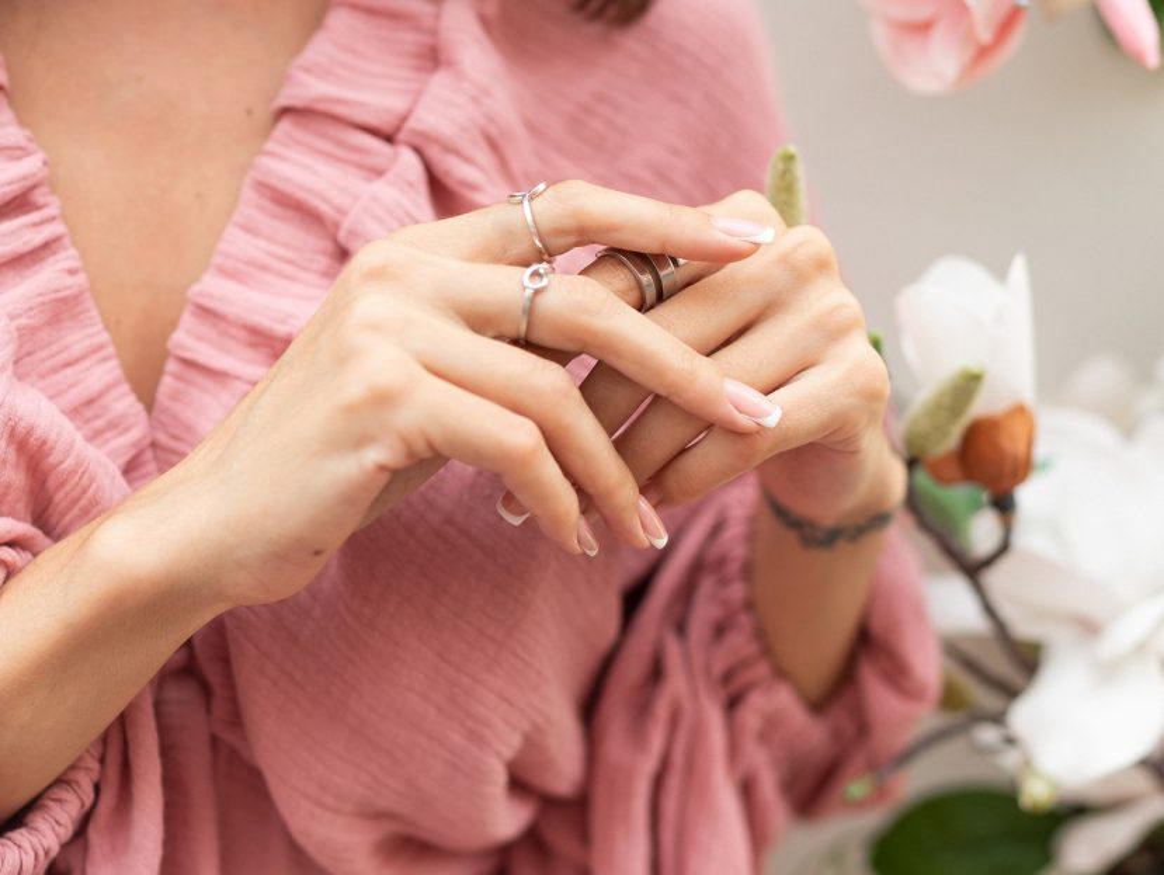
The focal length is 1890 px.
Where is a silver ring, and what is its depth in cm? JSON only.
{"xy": [530, 218], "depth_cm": 41.6}
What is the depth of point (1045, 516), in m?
0.58
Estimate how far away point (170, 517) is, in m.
0.41
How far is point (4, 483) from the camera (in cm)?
44.1
